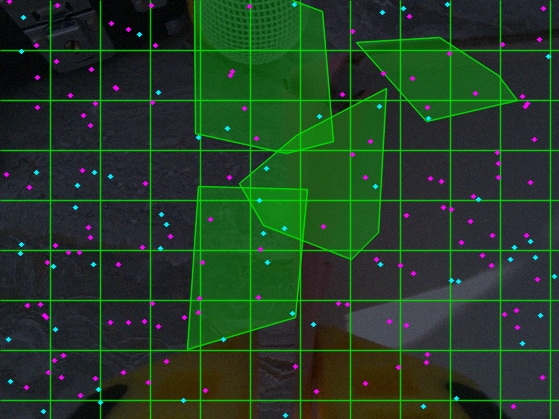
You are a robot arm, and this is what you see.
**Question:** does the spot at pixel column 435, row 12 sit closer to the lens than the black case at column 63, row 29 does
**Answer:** no

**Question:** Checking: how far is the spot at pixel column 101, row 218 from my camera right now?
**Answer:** Maybe 14.9 cm.

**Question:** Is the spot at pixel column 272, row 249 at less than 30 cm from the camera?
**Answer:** yes

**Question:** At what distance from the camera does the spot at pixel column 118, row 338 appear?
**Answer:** About 13.5 cm from the camera.

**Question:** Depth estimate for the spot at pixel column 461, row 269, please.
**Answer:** Roughly 13.2 cm.

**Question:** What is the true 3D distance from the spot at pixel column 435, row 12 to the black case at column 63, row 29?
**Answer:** Around 17.6 cm.

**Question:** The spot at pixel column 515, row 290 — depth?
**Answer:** Maybe 13.3 cm.

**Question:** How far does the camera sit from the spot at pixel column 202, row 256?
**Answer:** Somewhere near 14.6 cm.

